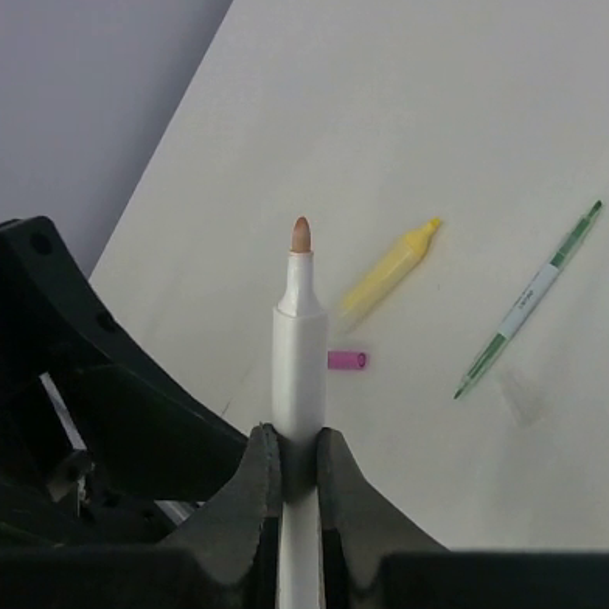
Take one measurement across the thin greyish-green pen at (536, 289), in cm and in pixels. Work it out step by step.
Physical size ≈ 13.8 cm
Edges: (456, 398), (601, 202)
Size in the image = sqrt((601 - 456)^2 + (398 - 202)^2) = 244 px
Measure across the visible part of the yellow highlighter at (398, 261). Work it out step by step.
Physical size ≈ 9.6 cm
Edges: (338, 321), (441, 219)
Size in the image = sqrt((441 - 338)^2 + (321 - 219)^2) = 145 px
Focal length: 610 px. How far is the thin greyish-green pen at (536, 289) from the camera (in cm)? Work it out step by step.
Depth = focal length * physical size / size in the image = 610 * 13.8 / 244 = 34.5 cm
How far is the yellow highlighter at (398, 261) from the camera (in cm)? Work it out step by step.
Depth = focal length * physical size / size in the image = 610 * 9.6 / 145 = 40.4 cm
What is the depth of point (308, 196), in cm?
48.9
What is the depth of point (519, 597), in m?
0.03
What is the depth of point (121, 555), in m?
0.04
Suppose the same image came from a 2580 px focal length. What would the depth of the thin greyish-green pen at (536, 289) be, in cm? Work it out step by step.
Depth = focal length * physical size / size in the image = 2580 * 13.8 / 244 = 145.9 cm
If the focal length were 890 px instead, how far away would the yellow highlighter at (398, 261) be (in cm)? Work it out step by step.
Depth = focal length * physical size / size in the image = 890 * 9.6 / 145 = 58.9 cm
